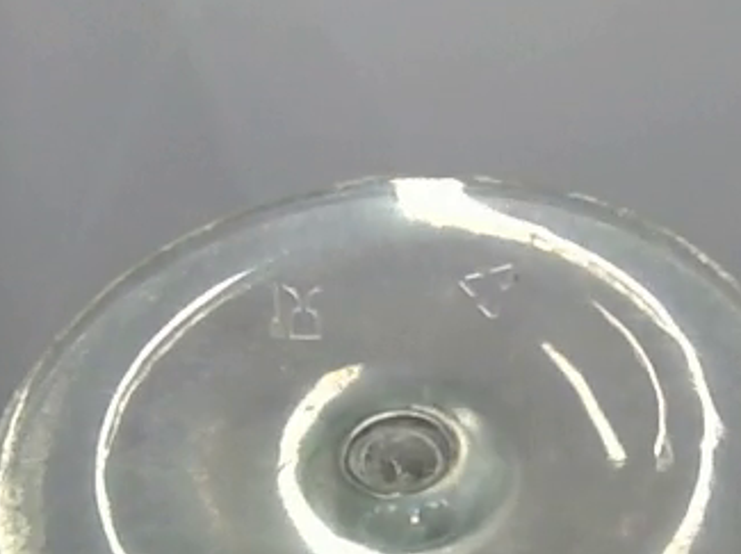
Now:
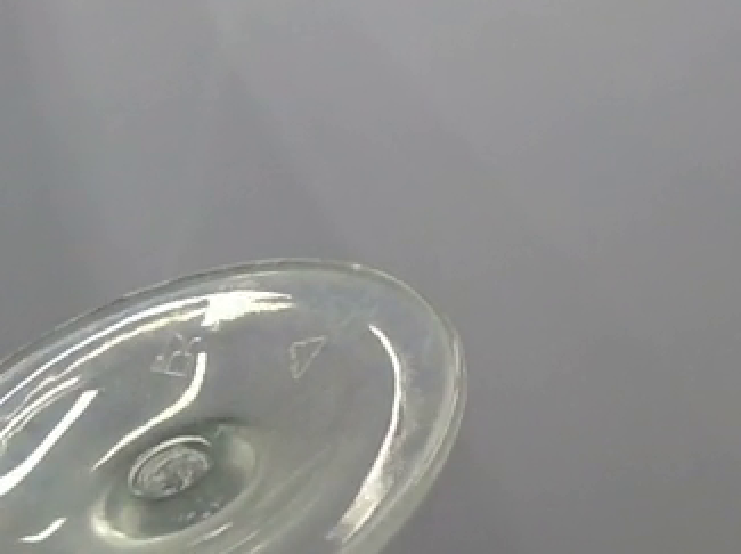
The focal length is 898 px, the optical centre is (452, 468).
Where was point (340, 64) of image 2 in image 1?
[302, 69]
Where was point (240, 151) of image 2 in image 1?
[177, 136]
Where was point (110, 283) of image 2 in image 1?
out of view
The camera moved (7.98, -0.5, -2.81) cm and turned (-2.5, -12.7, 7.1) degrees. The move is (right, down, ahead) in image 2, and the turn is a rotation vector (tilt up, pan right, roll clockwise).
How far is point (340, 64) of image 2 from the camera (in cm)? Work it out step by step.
Match in image 1: (302, 69)
Lens distortion: small
Corrected for the turn = (302, 69) rotated by (2.5, 12.7, -7.1) degrees = (450, 38)
Parallax in x = 450 - 340 = 110 px
Pixels from centre = 450 - 452 = -2 px
Depth = (focal length × move right - pixels from centre × move ahead) / parallax = (898 × 7.98 - (-2) × (-2.81)) / 110 = (7166.04 - 5.62) / 110 = 7160.42 / 110 = 65.1 cm
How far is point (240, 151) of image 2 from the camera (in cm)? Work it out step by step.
Match in image 1: (177, 136)
Lens distortion: small
Corrected for the turn = (177, 136) rotated by (2.5, 12.7, -7.1) degrees = (341, 131)
Parallax in x = 341 - 240 = 101 px
Pixels from centre = 341 - 452 = -111 px
Depth = (focal length × move right - pixels from centre × move ahead) / parallax = (898 × 7.98 - (-111) × (-2.81)) / 101 = (7166.04 - 311.91) / 101 = 6854.13 / 101 = 67.9 cm
